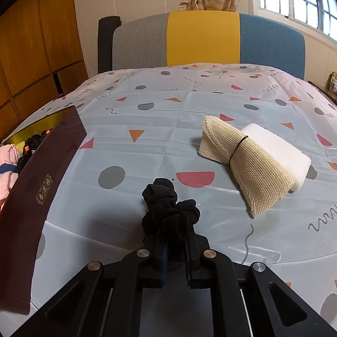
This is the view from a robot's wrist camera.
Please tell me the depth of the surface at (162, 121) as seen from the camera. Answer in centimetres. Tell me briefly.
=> Looks like 23.3 cm.
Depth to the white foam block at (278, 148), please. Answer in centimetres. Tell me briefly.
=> Maybe 14.8 cm.
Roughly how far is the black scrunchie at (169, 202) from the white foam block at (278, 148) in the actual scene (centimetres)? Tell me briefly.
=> It comes to 14.1 cm.
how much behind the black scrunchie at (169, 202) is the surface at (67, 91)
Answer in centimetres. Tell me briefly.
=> By about 89.7 cm.
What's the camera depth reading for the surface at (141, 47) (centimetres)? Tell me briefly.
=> Somewhere near 70.9 cm.
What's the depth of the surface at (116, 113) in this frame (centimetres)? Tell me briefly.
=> 27.2 cm or so.
